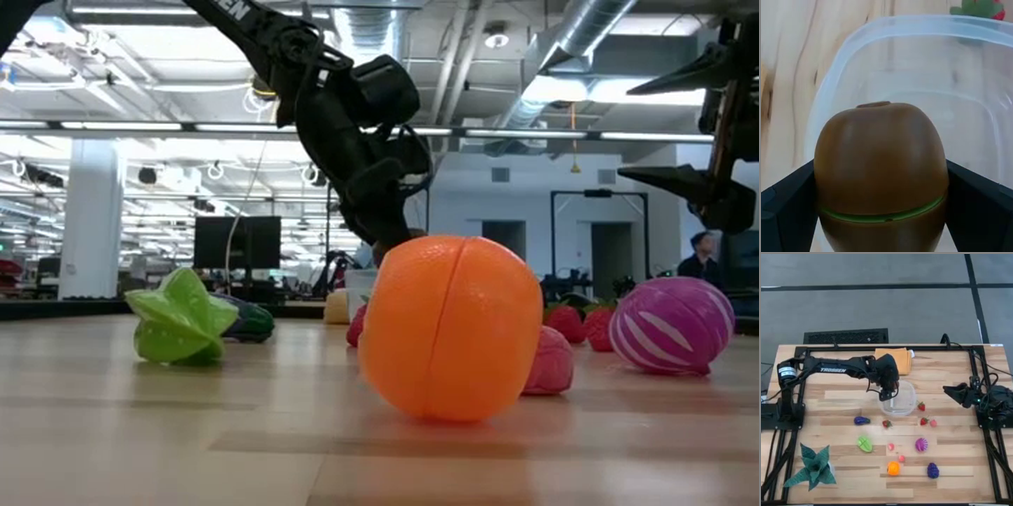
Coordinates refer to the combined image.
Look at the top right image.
The camera sees the spot at [919, 87] at a depth of 0.19 m.
The distance from the camera to the brown kiwi-like fruit located at [879, 168] is 0.07 m.
Between the spot at [930, 177] and the spot at [994, 68], the one lying at greater depth is the spot at [994, 68].
Measured from the camera, the spot at [998, 88] is 0.20 m away.
The spot at [985, 146] appears at a camera distance of 0.19 m.
The distance of the brown kiwi-like fruit located at [879, 168] from the spot at [994, 68] is about 0.17 m.
Seen from the camera, the spot at [991, 98] lies at a depth of 0.20 m.
Seen from the camera, the spot at [780, 39] lies at a depth of 0.19 m.
